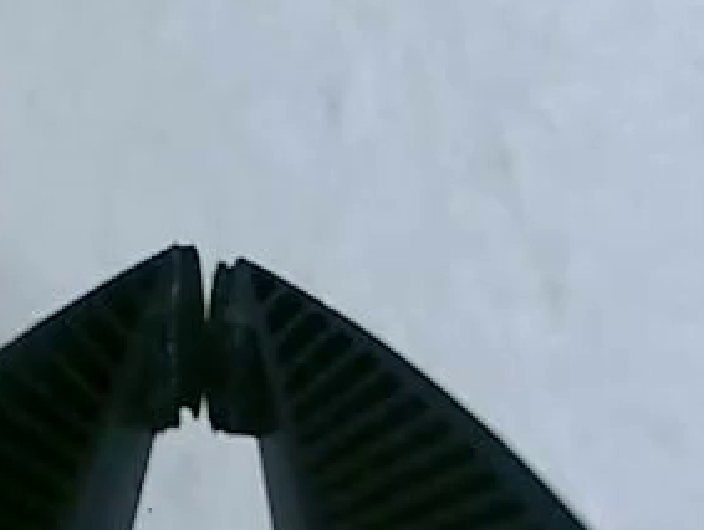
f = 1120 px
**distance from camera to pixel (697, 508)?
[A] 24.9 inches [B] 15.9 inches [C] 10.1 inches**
C

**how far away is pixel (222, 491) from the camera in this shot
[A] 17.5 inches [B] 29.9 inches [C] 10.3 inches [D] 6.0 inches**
C

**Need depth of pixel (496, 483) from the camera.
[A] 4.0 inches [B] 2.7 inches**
A

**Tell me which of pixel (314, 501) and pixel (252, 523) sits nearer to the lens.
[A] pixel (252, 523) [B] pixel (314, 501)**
B

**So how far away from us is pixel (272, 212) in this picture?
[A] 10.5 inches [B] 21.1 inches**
A

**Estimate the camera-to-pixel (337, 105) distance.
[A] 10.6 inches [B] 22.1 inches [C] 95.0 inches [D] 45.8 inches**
A

